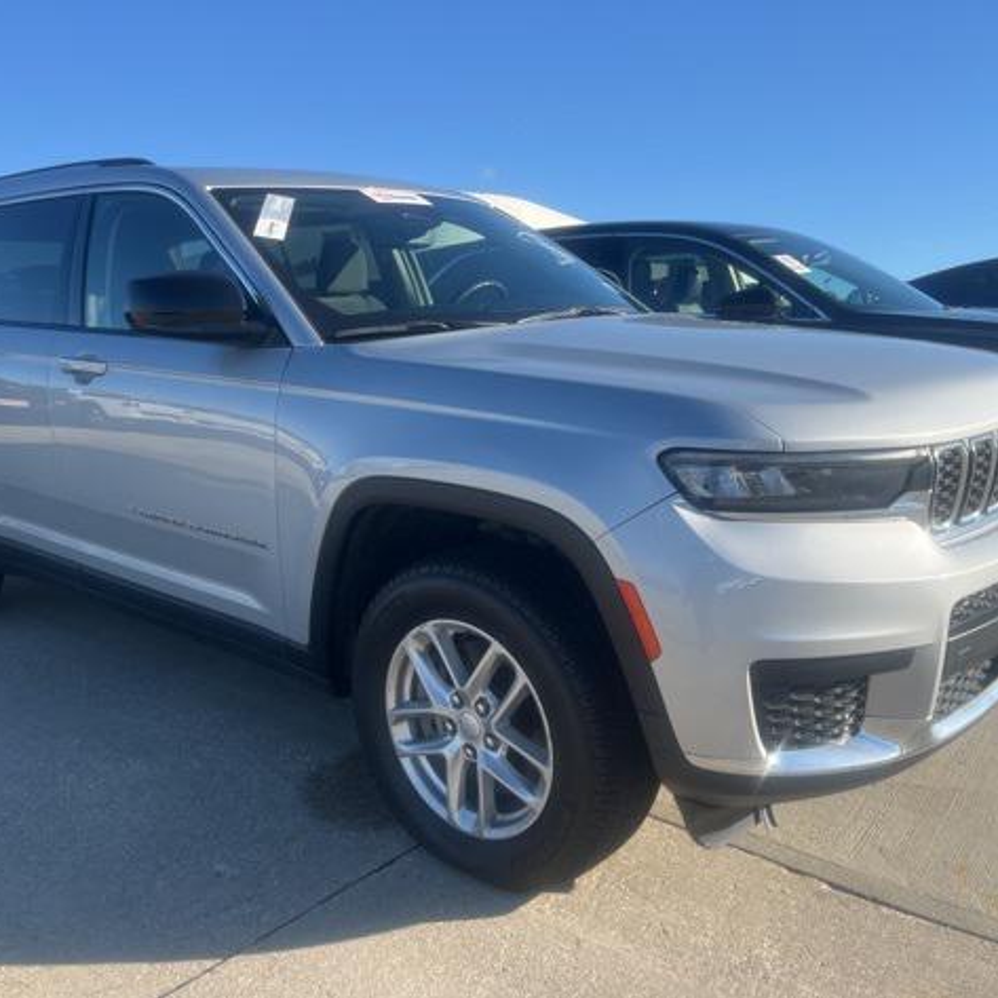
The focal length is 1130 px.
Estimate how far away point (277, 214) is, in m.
3.46
